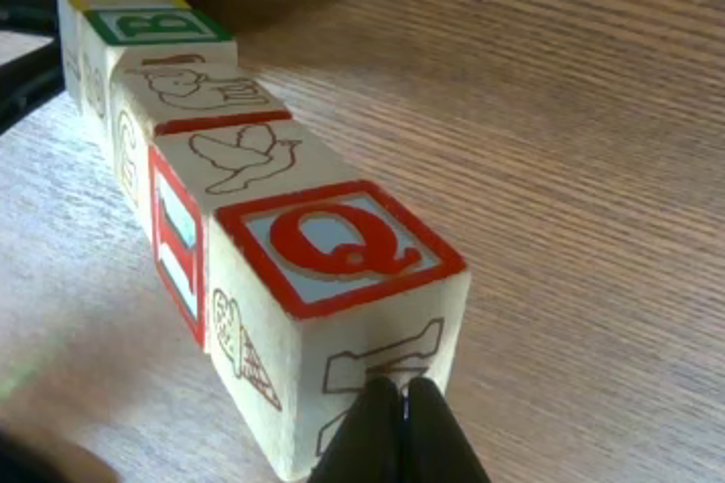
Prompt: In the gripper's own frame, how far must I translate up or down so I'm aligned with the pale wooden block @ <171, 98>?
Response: up: 1.1 inches

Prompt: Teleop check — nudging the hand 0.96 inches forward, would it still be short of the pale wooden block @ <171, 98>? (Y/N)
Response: Y

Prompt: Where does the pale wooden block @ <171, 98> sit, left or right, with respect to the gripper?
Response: left

